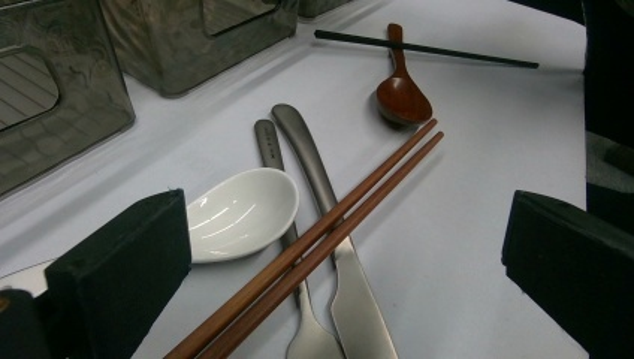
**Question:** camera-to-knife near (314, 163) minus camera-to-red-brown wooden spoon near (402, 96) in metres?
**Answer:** -0.04 m

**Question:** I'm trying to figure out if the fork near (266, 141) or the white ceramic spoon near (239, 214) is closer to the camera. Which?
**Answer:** the white ceramic spoon

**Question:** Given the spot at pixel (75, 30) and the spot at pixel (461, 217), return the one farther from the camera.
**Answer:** the spot at pixel (461, 217)

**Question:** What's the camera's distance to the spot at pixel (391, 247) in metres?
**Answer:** 0.17 m

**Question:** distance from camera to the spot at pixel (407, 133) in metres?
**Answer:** 0.23 m

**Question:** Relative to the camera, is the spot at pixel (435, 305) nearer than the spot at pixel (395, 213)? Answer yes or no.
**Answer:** yes

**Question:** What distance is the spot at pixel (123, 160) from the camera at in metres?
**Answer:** 0.18 m

